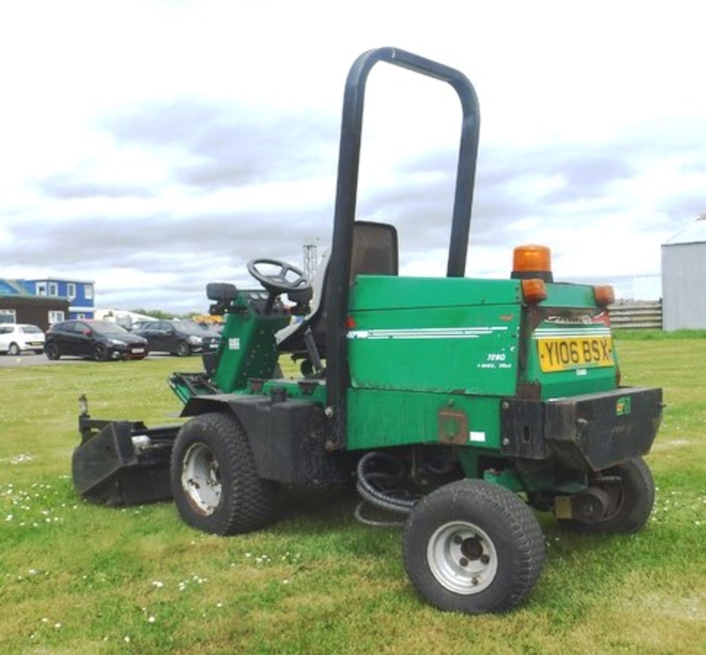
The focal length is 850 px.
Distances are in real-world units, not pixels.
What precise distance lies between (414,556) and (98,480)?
289cm

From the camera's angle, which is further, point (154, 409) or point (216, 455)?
point (154, 409)

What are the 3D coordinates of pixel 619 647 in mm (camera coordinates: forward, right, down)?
(3543, 1108, 1331)

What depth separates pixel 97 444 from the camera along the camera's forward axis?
605 centimetres

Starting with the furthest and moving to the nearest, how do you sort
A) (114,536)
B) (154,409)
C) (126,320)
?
(126,320) → (154,409) → (114,536)

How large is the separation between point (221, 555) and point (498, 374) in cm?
197

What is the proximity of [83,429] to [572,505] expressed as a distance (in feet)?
12.0

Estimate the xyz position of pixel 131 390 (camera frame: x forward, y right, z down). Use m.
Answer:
(15.66, -4.07, 1.16)

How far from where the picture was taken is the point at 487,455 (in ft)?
14.3

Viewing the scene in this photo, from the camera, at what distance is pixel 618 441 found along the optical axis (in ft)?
13.9

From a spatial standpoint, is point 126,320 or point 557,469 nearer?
point 557,469

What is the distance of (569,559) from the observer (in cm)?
466

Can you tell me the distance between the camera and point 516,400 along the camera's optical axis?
399 centimetres

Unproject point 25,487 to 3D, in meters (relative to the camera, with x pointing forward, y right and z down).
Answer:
(6.87, -2.65, 1.29)

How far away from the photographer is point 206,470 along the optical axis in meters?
5.54

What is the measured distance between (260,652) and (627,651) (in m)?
1.52

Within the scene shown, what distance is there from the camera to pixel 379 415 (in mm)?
4621

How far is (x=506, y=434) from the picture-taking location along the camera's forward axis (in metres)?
4.03

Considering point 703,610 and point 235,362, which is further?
point 235,362

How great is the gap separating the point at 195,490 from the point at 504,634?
2.50 metres

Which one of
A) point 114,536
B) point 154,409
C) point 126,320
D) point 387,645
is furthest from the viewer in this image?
point 126,320

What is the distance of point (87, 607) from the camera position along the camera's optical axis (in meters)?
4.12

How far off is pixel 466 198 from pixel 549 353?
5.46 ft
